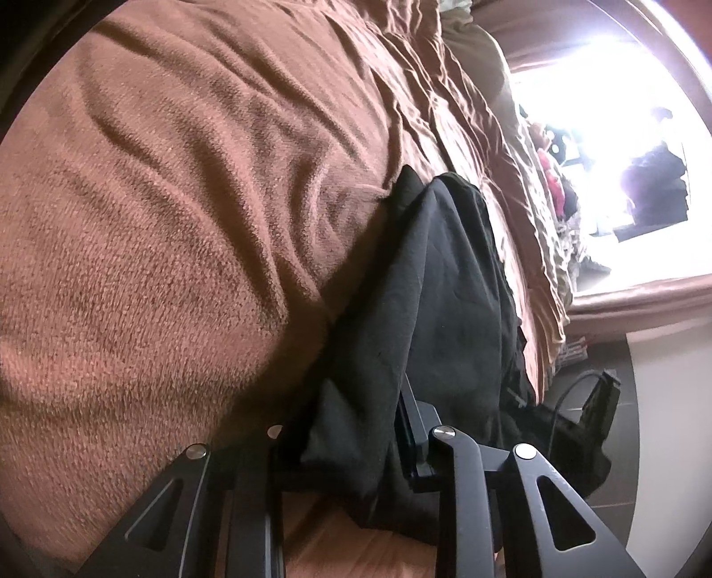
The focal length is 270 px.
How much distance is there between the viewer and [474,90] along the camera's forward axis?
541 millimetres

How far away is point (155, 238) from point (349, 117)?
17.1cm

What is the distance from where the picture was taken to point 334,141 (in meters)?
0.15

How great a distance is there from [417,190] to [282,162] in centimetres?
11.7

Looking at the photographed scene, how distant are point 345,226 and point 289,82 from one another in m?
0.11

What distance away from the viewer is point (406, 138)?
0.26 meters

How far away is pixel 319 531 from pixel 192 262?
135 millimetres

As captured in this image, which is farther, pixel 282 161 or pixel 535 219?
pixel 535 219

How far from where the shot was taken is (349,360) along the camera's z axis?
0.355 ft

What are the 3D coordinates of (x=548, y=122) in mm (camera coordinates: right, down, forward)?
(1396, -1357, 1276)

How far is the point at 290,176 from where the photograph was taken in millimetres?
125

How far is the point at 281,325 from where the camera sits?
0.12m

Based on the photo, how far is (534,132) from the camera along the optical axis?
1.20 metres

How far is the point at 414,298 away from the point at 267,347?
2.93 inches

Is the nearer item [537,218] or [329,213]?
[329,213]

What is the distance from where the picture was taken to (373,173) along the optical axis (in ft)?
0.60

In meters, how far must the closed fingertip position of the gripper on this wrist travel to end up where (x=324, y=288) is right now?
0.05

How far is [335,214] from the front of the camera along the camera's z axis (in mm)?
148

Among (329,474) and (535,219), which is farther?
(535,219)

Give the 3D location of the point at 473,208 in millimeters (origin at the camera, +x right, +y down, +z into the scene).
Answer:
(114, -98, 241)

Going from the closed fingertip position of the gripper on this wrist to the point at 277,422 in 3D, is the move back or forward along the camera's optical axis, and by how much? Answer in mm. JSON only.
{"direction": "back", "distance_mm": 24}

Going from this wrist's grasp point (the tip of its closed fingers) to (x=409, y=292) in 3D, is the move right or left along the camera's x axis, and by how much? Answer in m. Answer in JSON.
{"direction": "right", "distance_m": 0.026}

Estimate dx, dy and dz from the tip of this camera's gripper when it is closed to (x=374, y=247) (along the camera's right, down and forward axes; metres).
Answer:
(0.011, -0.073, 0.041)

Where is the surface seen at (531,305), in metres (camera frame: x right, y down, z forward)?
(0.576, -0.007, 0.773)

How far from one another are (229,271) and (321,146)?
3.96 inches

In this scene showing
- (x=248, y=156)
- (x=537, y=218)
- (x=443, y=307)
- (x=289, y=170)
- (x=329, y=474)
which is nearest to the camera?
(x=329, y=474)

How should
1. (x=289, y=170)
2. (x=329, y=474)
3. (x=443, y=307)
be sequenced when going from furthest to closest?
(x=443, y=307) → (x=289, y=170) → (x=329, y=474)
